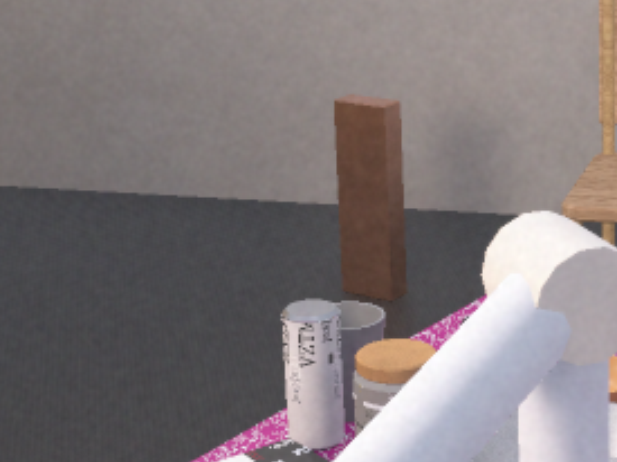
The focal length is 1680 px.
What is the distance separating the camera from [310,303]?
156.9cm

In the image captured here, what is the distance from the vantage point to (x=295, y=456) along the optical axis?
1523mm

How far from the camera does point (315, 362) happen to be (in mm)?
1546

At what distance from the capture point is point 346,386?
5.308 ft
